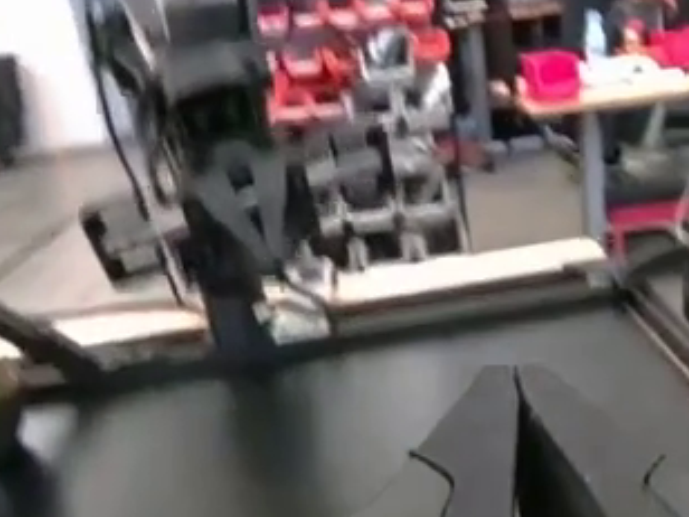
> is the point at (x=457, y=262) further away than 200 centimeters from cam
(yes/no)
no
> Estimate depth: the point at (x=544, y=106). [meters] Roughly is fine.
2.18 meters
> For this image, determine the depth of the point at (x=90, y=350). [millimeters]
705 millimeters
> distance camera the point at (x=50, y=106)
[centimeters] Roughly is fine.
501 centimeters
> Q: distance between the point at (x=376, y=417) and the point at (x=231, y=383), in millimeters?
154 millimeters
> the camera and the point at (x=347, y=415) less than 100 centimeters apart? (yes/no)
yes
